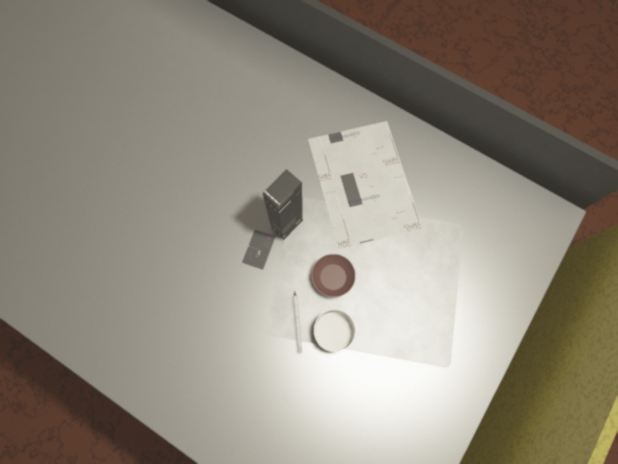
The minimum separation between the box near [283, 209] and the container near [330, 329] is 19.8 centimetres.
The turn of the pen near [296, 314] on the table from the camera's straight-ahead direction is 7°.
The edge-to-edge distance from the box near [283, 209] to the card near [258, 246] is 0.7 centimetres.
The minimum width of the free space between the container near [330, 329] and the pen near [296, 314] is 3.1 centimetres.
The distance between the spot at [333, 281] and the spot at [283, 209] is 25.1 centimetres.
